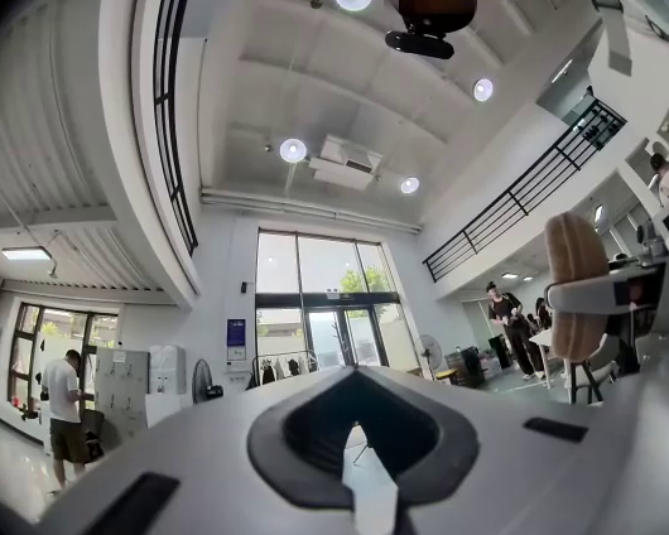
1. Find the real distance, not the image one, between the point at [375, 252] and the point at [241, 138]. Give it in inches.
Approx. 185.3 in
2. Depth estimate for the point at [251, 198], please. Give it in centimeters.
Approx. 412.8 cm
